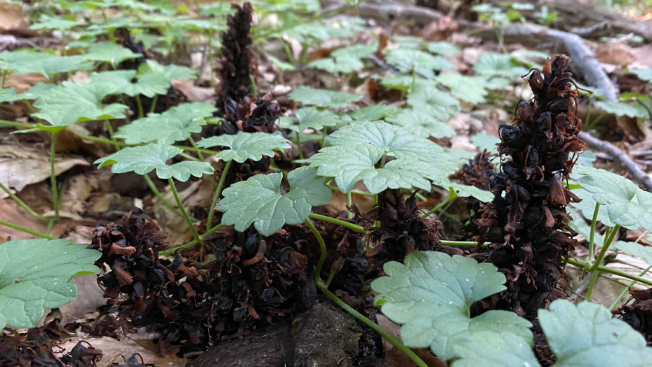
* **the dried plant debris at pixel (535,194) width estimate:** 2.6 centimetres
* **the dried plant debris at pixel (535,194) camera distance:** 13.3 centimetres
* **the dried plant debris at pixel (535,194) len:** 7.8 centimetres
* **the green leaf with rounded lobes at pixel (370,151) range from camera:** 14.6 centimetres
